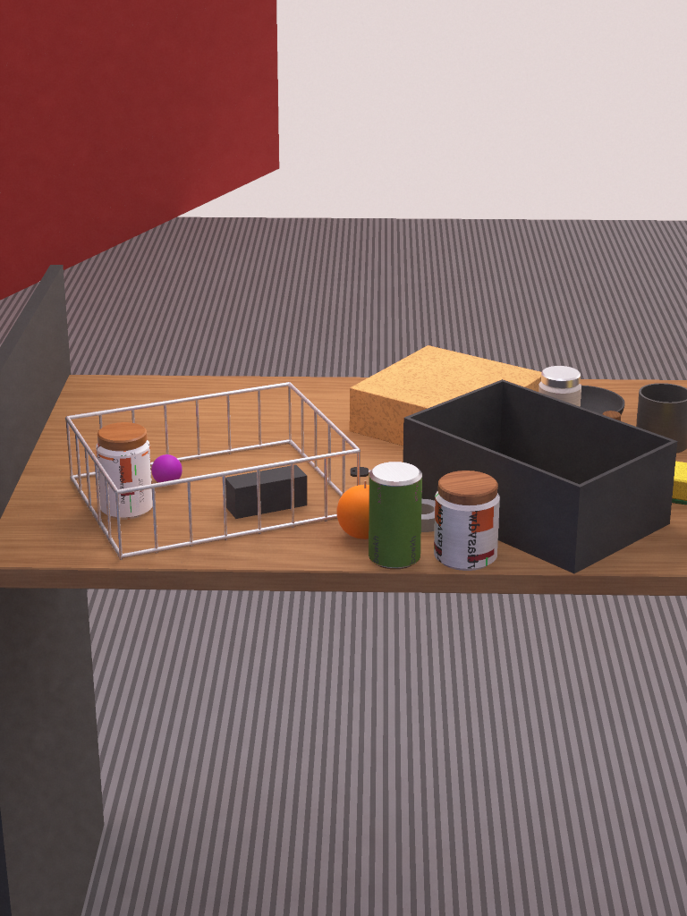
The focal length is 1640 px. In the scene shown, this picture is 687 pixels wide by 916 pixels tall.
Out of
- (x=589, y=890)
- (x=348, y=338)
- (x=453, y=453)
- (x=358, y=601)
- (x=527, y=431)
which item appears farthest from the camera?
(x=348, y=338)

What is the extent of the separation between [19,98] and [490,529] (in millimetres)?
4066

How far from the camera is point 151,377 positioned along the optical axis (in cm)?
265.0

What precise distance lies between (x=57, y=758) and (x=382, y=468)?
2.882 feet

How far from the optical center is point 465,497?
2.010 metres

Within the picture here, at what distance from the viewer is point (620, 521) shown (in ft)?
6.840

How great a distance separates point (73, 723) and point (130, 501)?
0.701 meters

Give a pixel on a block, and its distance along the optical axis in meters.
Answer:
[269,491], 2.191 meters

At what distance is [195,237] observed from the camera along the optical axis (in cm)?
645.8

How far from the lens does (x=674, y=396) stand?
2412 millimetres

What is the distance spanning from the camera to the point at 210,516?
2.193 meters

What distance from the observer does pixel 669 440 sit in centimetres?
212.5

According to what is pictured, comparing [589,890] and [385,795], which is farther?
[385,795]

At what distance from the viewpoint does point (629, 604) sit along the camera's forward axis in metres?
3.801

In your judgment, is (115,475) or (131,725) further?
(131,725)

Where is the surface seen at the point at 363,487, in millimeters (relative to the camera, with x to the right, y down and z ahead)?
(26, 39, 2116)

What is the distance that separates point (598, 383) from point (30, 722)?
1.030m

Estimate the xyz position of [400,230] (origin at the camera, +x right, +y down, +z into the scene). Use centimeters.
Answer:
(22.7, -90.9, 654.8)
